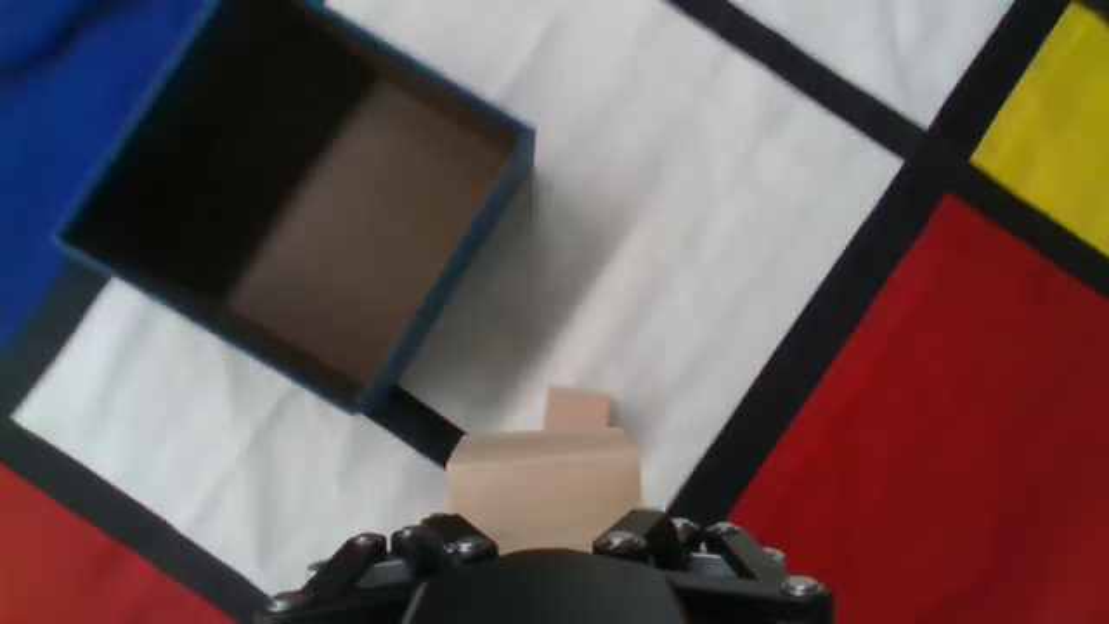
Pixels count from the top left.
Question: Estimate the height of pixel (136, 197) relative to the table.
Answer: Measured up from the table, pixel (136, 197) is at 3.0 cm.

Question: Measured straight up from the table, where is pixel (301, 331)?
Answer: Measured up from the table, pixel (301, 331) is at 0.0 cm.

